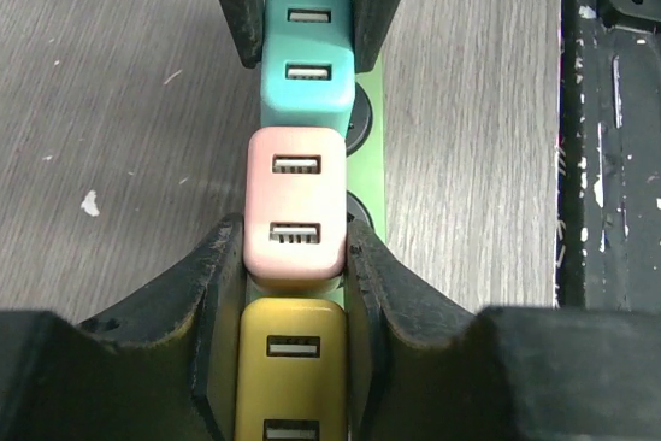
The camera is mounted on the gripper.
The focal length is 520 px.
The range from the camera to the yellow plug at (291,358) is 118 mm.
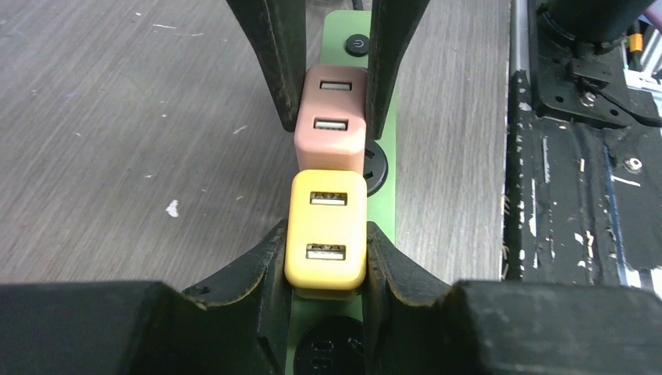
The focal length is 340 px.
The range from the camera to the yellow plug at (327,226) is 108 mm.
